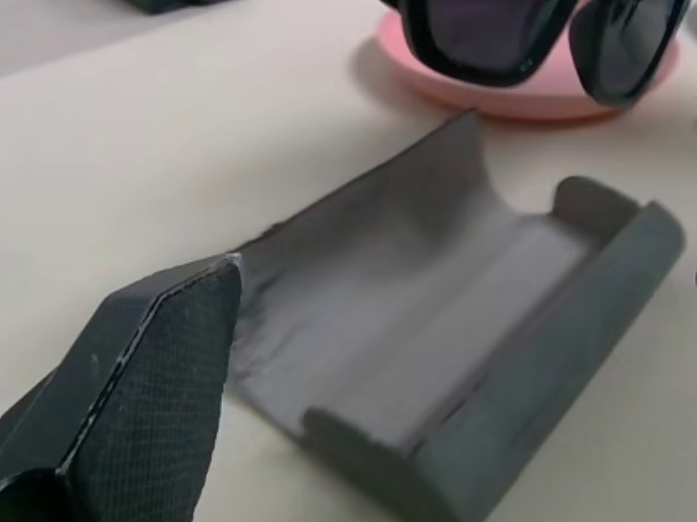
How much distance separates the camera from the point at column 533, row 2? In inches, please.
Roughly 6.1 in
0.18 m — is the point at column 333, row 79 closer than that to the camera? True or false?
False
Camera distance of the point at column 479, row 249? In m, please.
Roughly 0.266 m
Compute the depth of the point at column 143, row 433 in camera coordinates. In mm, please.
Roughly 72 mm
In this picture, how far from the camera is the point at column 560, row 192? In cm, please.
Roughly 27.0 cm
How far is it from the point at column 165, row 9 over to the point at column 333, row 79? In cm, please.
Roughly 20.0 cm
